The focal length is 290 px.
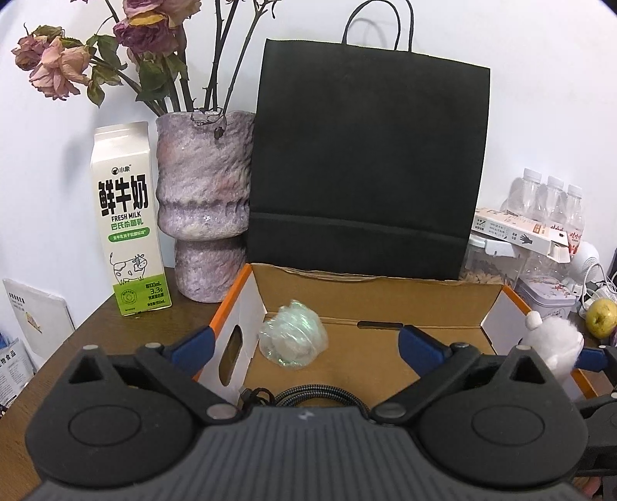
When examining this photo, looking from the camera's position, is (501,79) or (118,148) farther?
(501,79)

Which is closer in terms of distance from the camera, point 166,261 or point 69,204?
point 166,261

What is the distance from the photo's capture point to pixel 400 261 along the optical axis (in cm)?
31.2

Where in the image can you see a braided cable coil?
(316, 399)

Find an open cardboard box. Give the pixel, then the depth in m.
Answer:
(386,293), 0.320 m

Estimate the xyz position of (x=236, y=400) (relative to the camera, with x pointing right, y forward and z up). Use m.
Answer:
(-0.059, 0.215, -0.120)

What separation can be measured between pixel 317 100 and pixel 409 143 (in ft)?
0.341

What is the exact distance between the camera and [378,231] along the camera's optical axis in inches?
11.98

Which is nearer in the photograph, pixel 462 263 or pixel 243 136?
pixel 243 136

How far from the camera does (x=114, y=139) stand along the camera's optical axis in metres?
0.252

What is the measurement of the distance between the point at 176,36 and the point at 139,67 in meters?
0.096

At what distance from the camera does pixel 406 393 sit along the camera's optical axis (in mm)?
66

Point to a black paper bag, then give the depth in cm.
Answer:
[366,162], 28.1 cm

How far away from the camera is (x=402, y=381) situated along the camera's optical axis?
0.259 metres

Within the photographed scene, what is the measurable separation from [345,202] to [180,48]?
0.775 feet

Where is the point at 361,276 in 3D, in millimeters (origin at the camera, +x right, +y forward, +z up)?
(60, 316, -22)

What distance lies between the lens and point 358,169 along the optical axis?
285mm

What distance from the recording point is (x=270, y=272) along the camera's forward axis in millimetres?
319

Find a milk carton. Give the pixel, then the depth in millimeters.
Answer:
[127,220], 274 millimeters

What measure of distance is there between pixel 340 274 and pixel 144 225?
0.230 meters

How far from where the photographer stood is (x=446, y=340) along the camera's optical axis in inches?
12.34

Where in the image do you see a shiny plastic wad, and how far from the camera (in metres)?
[293, 337], 0.255 metres
